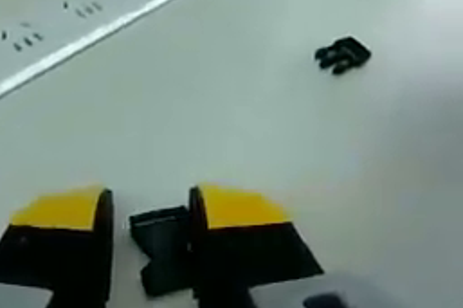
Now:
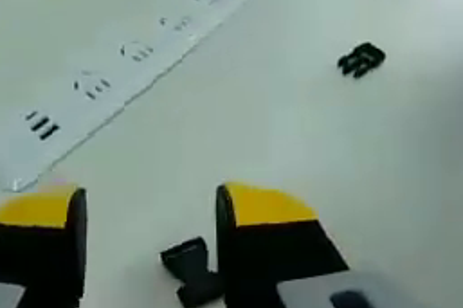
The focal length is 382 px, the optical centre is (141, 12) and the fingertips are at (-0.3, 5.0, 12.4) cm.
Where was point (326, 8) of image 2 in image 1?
out of view
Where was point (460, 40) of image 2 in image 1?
[452, 53]
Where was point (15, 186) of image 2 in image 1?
out of view
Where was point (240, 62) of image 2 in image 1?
[197, 34]
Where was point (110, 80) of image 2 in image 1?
[44, 33]
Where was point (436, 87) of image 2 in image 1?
[418, 98]
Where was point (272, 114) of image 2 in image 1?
[227, 97]
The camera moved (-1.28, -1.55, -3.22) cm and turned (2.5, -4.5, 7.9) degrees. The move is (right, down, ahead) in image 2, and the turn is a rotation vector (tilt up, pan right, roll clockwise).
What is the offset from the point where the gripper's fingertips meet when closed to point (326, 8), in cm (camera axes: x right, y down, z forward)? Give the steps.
In image 1: out of view, so can't triangulate
Estimated depth ~ 26.6 cm
Right of the camera ~ 14.0 cm
Down from the camera ~ -0.3 cm
From the fingertips = (right, down, depth) - fingertips = (14.0, -0.3, 26.6) - (-0.3, 5.0, 12.4) = (14.3, -5.3, 14.2) cm
Would the fingertips close on that exact spot? no
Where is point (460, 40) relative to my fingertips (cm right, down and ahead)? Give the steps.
In image 1: (452, 53)
Lens distortion: too large to triangulate
Estimated depth ~ 20.0 cm
Right of the camera ~ 22.5 cm
Down from the camera ~ 2.0 cm
From the fingertips = (right, down, depth) - fingertips = (22.5, 2.0, 20.0) - (-0.3, 5.0, 12.4) = (22.8, -3.0, 7.6) cm
Would the fingertips close on that exact spot? no
